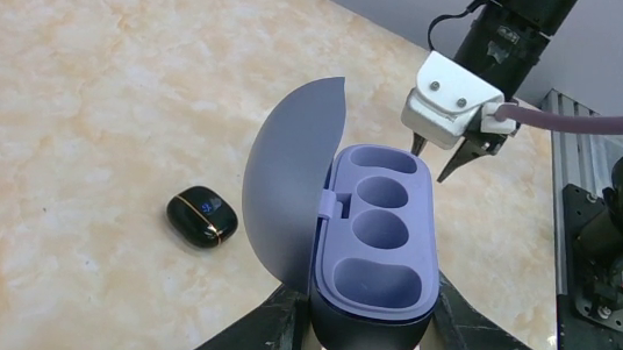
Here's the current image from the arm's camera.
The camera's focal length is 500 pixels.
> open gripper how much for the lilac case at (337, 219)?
2.3 inches
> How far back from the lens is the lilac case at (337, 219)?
4.5 inches
